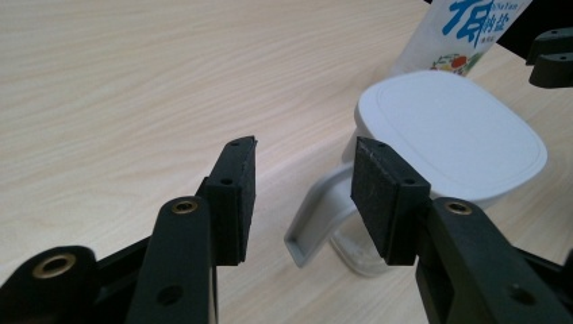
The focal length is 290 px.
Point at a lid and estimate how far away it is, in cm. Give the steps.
Pixel: (458, 135)
Opposite edges: (389, 79), (514, 188)
Apparent size = sqrt((514 - 389)^2 + (188 - 79)^2) = 166 px
Actual size: about 7.4 cm
Depth = focal length * actual size / apparent size = 290 * 7.4 / 166 = 12.9 cm
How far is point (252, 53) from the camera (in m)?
0.344
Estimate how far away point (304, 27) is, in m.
0.399
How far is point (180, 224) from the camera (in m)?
0.067
